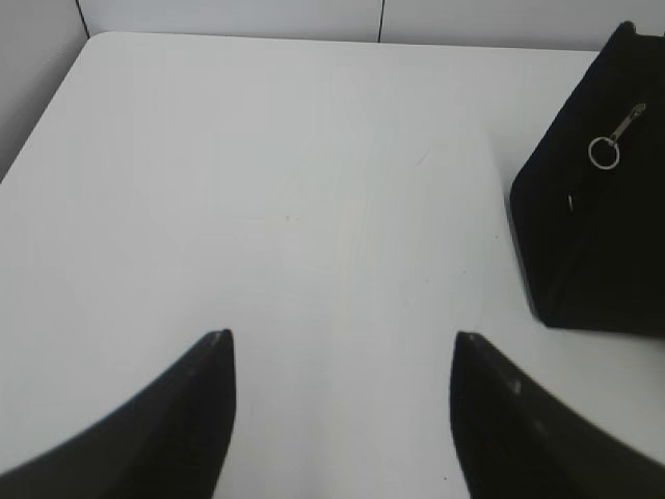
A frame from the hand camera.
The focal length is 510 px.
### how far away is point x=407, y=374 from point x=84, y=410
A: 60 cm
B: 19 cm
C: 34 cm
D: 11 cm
B

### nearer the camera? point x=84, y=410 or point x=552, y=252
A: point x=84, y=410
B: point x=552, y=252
A

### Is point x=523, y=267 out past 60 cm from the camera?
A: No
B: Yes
A

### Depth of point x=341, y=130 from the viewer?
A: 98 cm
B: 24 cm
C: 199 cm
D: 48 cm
D

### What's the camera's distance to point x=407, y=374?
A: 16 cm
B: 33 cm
B

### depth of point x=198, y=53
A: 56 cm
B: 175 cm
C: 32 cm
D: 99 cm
A

